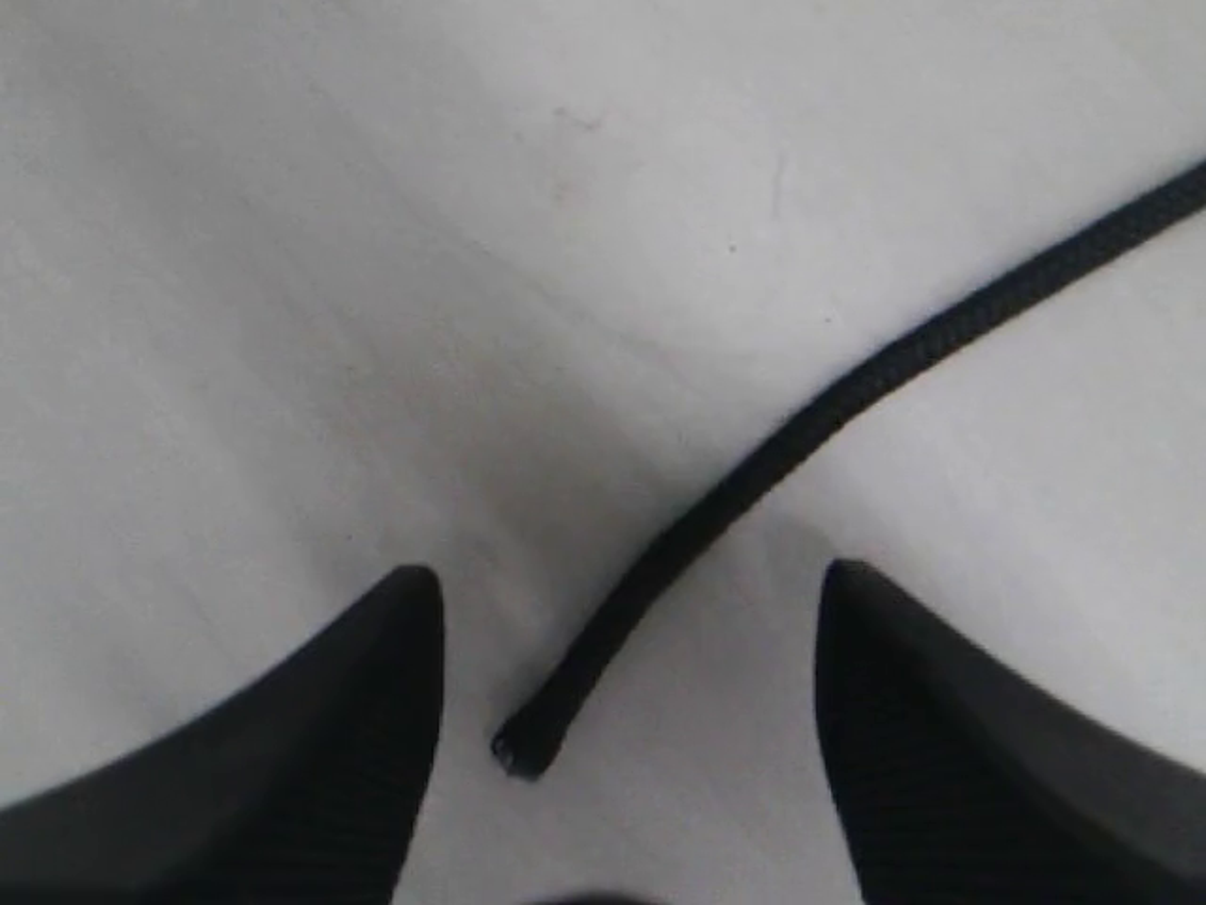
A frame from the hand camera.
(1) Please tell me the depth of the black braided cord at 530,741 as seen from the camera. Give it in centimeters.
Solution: 15.7 cm
